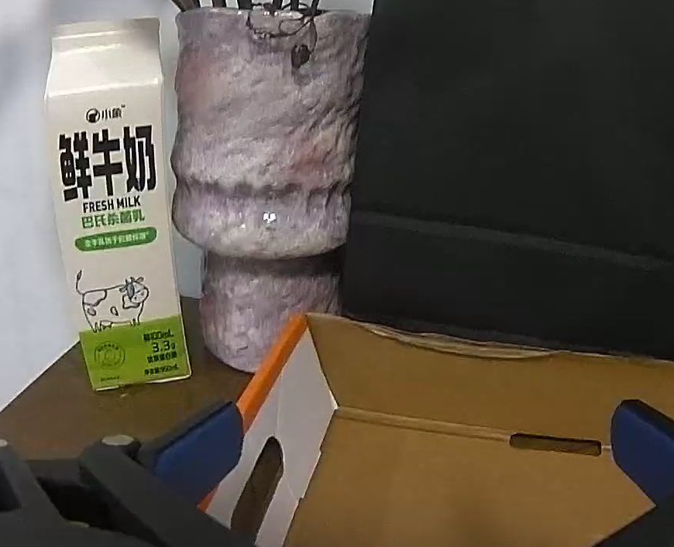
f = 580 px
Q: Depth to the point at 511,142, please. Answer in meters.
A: Around 0.294 m.
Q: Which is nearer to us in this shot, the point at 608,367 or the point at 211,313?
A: The point at 608,367.
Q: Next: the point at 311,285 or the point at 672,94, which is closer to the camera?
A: The point at 672,94.
